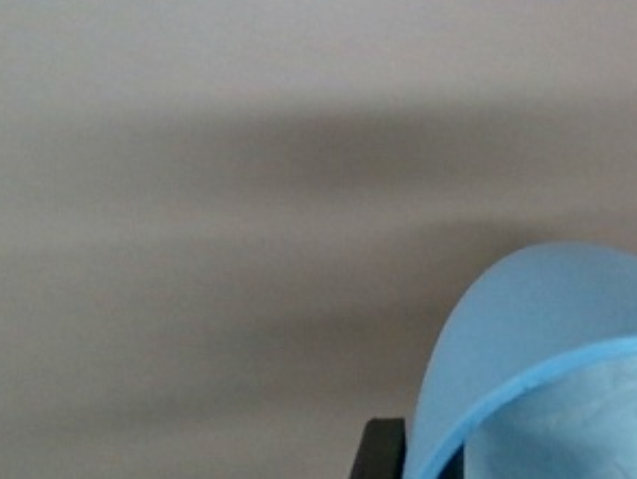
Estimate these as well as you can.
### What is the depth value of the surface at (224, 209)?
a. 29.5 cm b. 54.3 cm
a

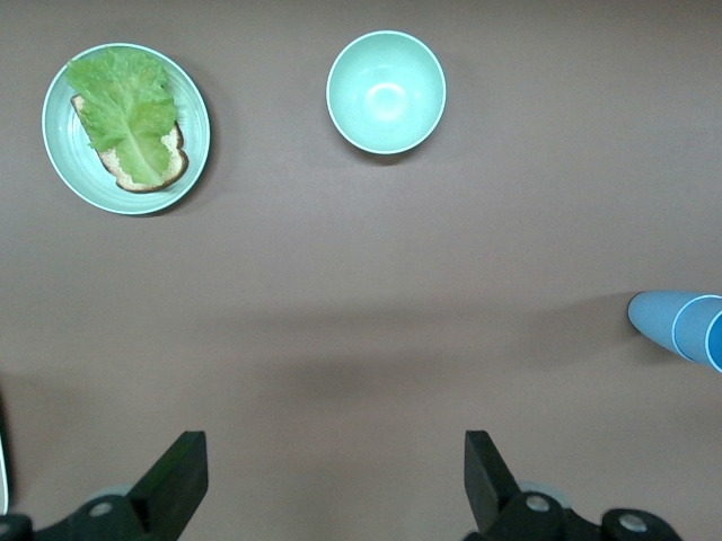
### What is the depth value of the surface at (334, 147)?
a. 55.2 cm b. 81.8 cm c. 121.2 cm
a

